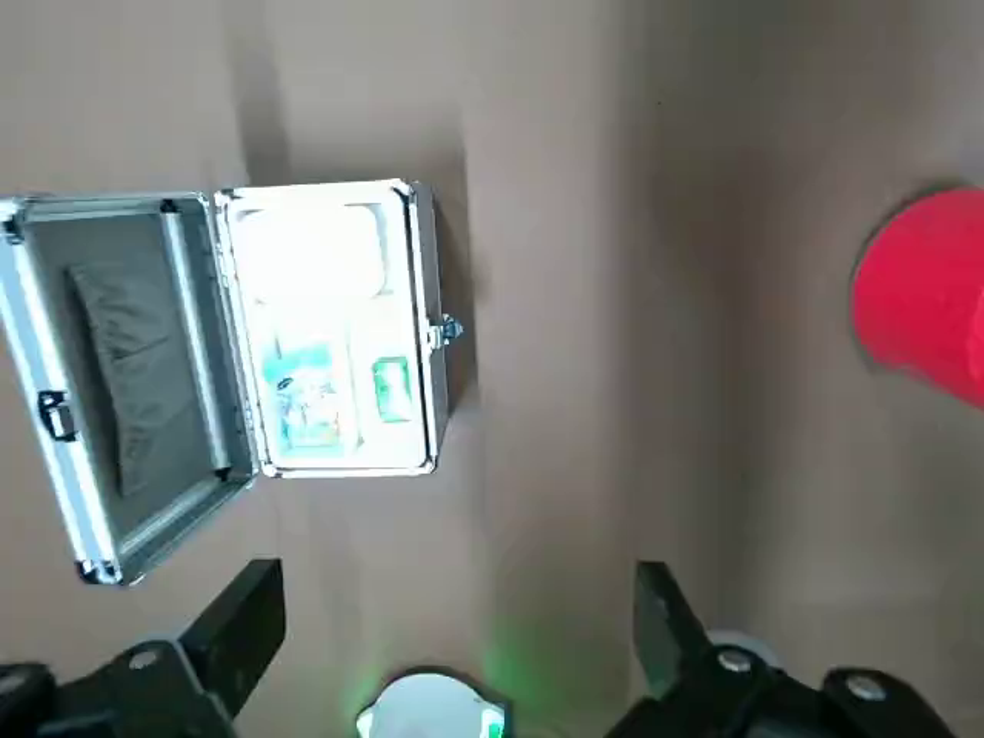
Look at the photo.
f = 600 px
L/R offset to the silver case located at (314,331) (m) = left 0.16
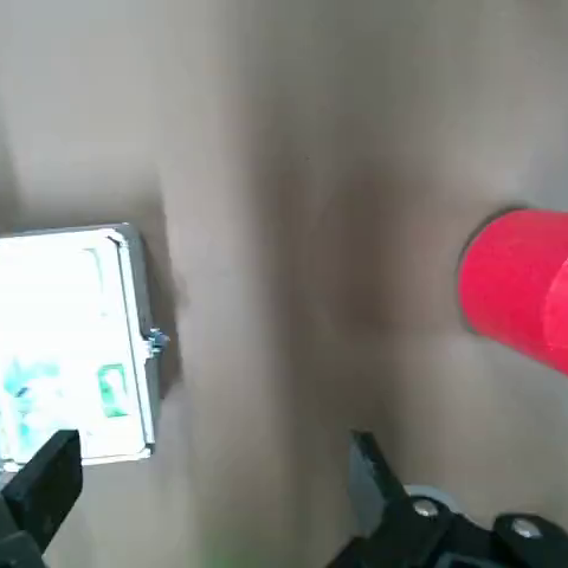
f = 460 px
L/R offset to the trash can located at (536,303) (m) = right 0.31
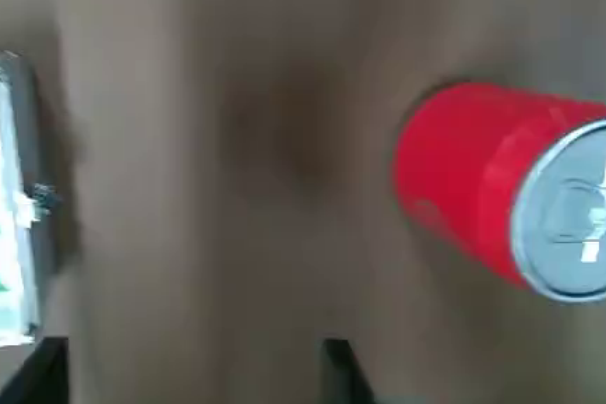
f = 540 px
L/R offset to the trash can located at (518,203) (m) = right 0.25
